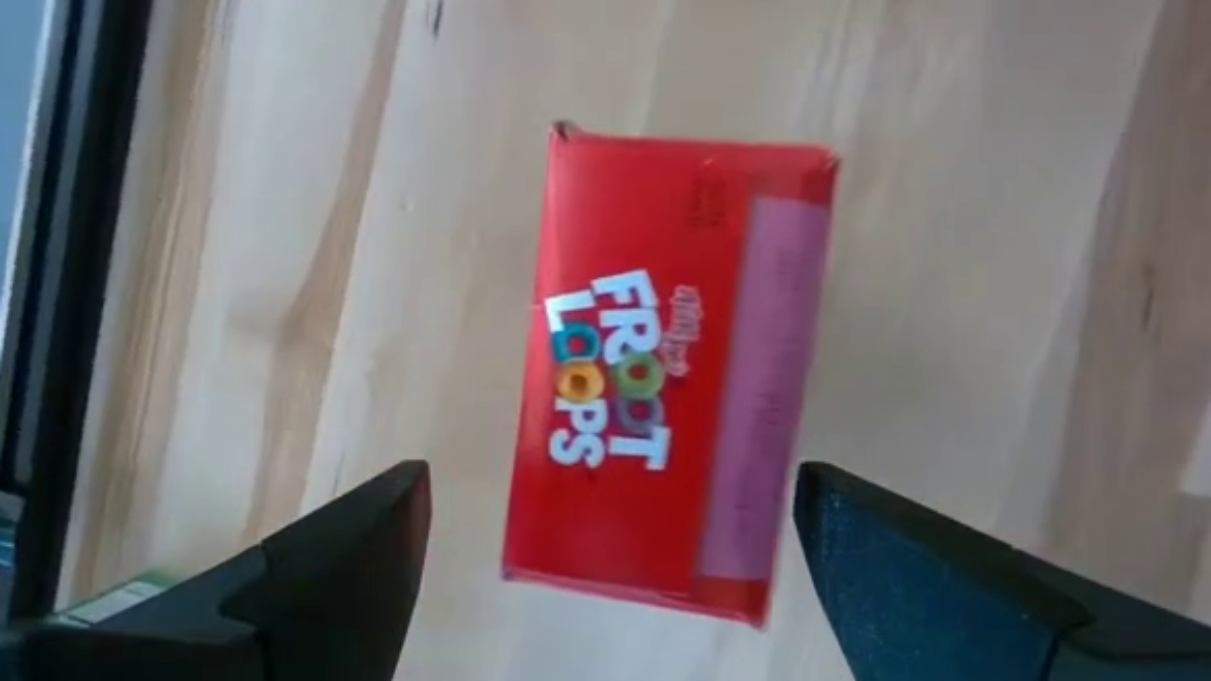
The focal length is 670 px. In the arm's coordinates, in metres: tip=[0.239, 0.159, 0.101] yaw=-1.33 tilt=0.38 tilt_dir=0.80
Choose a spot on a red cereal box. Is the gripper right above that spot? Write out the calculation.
Red cereal box: at (665, 373)
Spot straight below the gripper: (623, 495)
Gap right in the image: about 0.007 m
Gap up in the image: about 0.021 m
Image right, in the arm's axes = (cos(yaw), sin(yaw)) = (cos(-1.33), sin(-1.33)) = (0.238, -0.971)
Image up, in the arm's axes = (-sin(yaw), cos(yaw)) = (0.971, 0.238)
Move = gap right * image right + gap up * image up = 0.007 * (0.238, -0.971) + 0.021 * (0.971, 0.238) = (0.022, -0.002) m
Goal = tip + move = (0.239, 0.159) + (0.022, -0.002) = (0.261, 0.157) m
Length of the move = sqrt(0.022^2 + (-0.002)^2) = 0.022 m
Lined up (within 0.02 m)? 0.022 >= 0.02, so no
